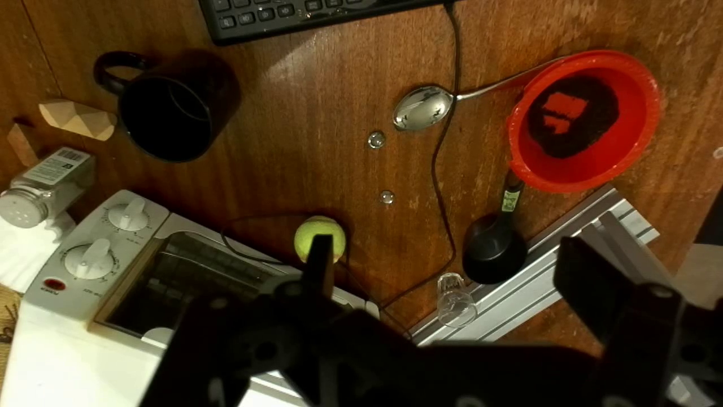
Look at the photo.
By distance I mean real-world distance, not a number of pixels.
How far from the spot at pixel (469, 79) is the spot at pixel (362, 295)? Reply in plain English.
Somewhere around 33.7cm.
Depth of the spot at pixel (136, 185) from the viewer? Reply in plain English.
51.5cm from the camera.
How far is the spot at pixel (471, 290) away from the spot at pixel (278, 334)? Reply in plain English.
About 50.7cm apart.
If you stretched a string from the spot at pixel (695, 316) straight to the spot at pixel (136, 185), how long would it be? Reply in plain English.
55.1cm
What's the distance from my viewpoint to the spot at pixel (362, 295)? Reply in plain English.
Its depth is about 61.1cm.
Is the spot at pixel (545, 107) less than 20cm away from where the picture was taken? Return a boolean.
false
